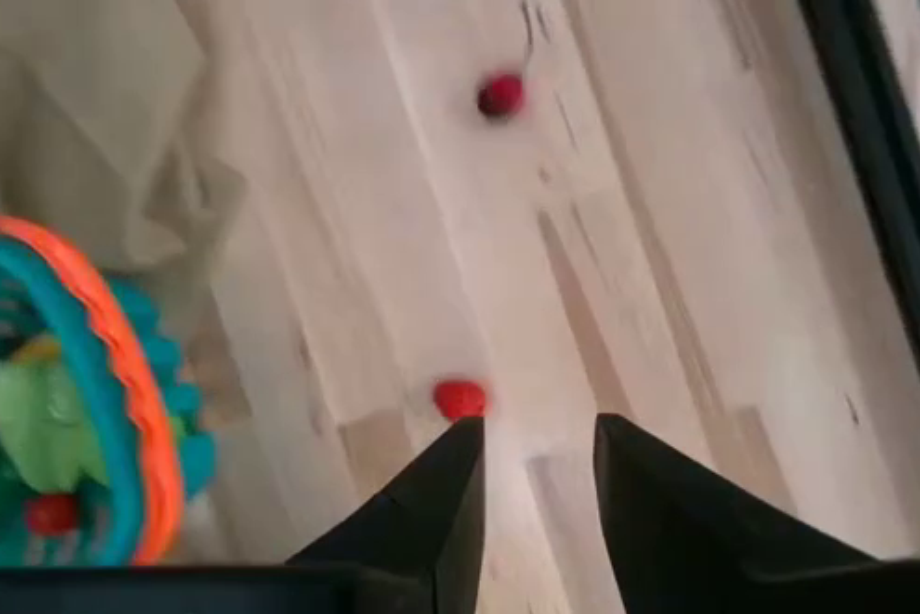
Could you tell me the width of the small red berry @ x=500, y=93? approximately 2.2 cm
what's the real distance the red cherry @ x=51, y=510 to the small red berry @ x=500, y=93 approximately 32.0 cm
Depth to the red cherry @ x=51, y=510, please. approximately 32.0 cm
